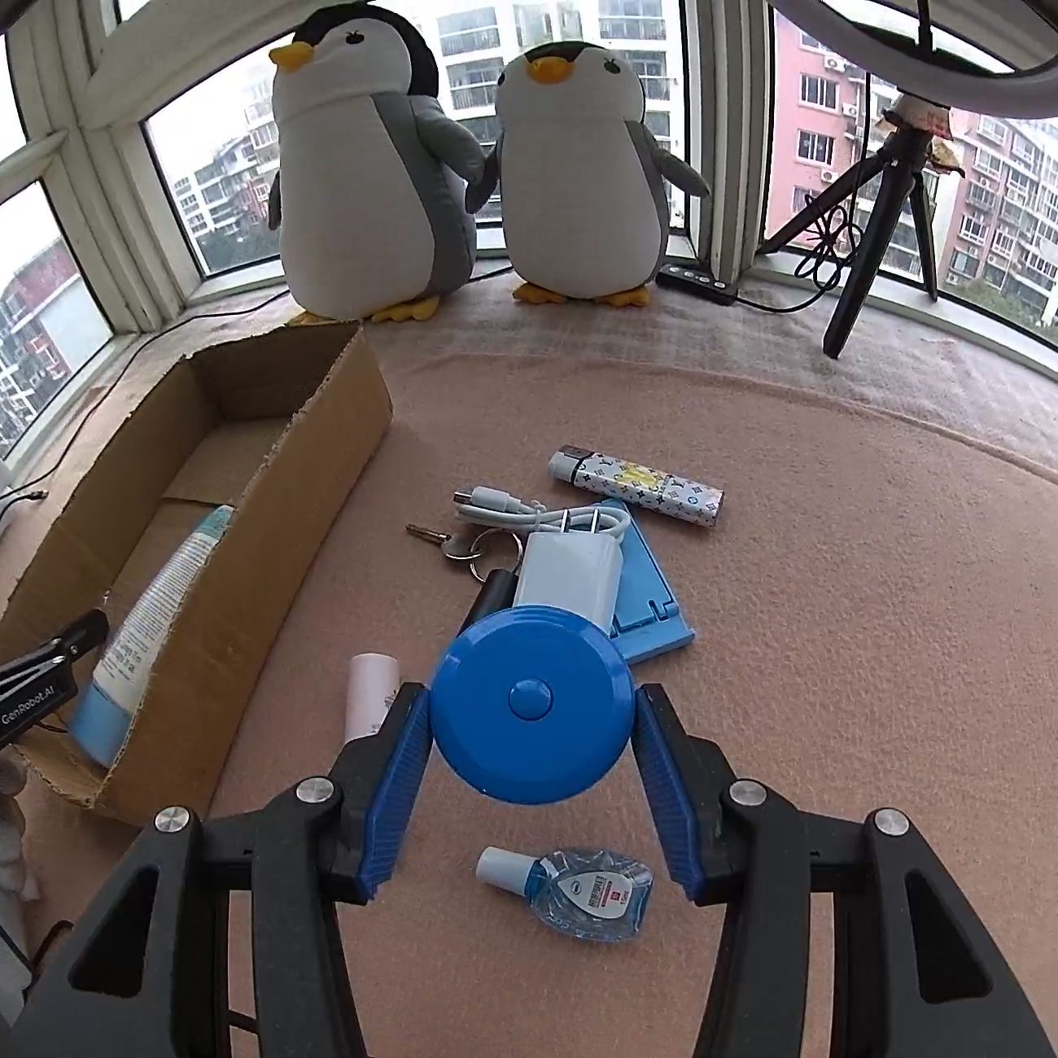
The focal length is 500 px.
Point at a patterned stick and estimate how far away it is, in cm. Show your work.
Location: (638, 489)
Edge pixels: (550, 458), (719, 510)
Size in pixels = √((719 - 550)² + (510 - 458)²) = 177 px
Actual size ≈ 8.2 cm
Depth = focal length · actual size / size in pixels = 500 · 8.2 / 177 = 23.2 cm
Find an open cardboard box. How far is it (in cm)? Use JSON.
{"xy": [300, 505], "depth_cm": 20.4}
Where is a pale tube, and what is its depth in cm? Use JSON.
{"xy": [369, 705], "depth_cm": 16.8}
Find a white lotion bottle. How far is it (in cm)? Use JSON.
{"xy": [162, 603], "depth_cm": 18.3}
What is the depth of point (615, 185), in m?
0.26
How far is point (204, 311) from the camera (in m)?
0.49
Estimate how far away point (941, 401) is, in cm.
25.8
